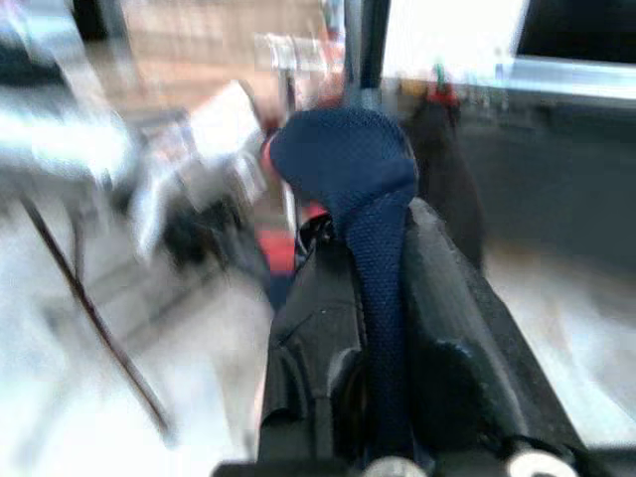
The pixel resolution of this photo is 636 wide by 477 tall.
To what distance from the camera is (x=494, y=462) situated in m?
0.060

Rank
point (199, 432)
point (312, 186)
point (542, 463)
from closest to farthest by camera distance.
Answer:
point (542, 463) < point (312, 186) < point (199, 432)

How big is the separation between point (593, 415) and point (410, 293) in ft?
3.672

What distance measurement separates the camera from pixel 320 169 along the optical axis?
0.077 metres

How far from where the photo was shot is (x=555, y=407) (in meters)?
0.064

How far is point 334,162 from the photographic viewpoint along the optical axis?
7.4 cm

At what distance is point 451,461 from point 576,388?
1124 mm

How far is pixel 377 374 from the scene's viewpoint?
6.5 cm

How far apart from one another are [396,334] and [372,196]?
2.3 cm

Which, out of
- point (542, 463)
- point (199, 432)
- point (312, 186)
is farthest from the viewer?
point (199, 432)

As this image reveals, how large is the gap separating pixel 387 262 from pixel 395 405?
0.023m

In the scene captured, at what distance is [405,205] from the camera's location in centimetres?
7.1

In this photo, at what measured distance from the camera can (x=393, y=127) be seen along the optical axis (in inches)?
2.98

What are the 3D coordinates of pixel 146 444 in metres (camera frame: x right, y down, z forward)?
(-0.392, 0.472, 0.894)

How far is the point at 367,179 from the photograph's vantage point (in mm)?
69

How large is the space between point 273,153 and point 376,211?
0.107ft

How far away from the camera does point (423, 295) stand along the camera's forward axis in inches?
2.37

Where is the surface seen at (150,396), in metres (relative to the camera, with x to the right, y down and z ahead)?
(-0.417, 0.394, 0.973)

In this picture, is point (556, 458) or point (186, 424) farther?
point (186, 424)

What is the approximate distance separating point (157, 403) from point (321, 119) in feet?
3.460

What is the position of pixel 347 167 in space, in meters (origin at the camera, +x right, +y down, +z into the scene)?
(0.005, -0.012, 0.072)
